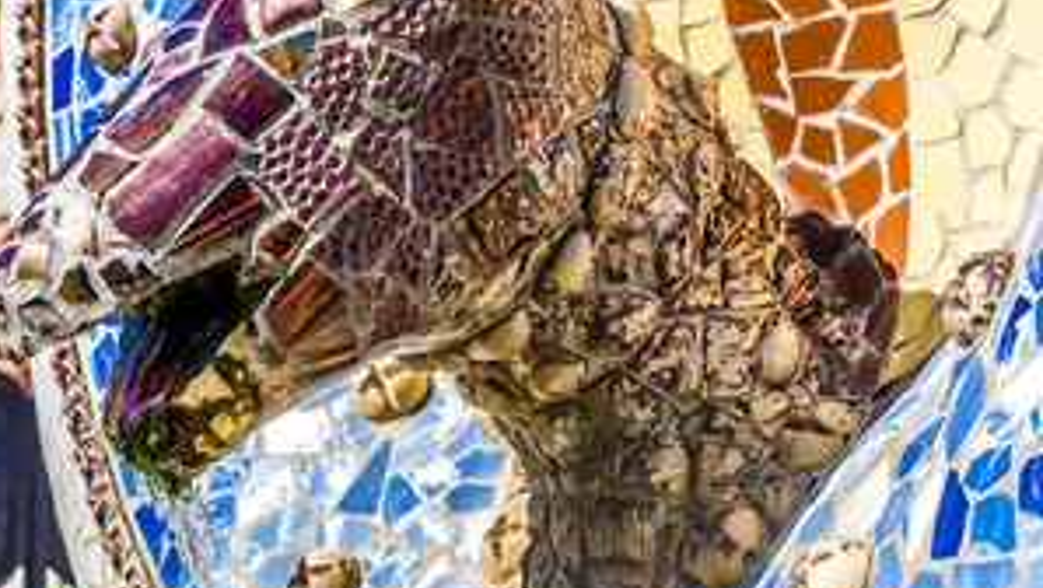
how far is the dragon head sculpture at (467, 257) from the mosaic snake head at (323, 159) in real life
16 centimeters
how far is pixel (22, 292) from pixel (215, 204) in real life
17 centimeters
how far is pixel (1023, 22) from pixel (691, 159) in real life
33 centimeters
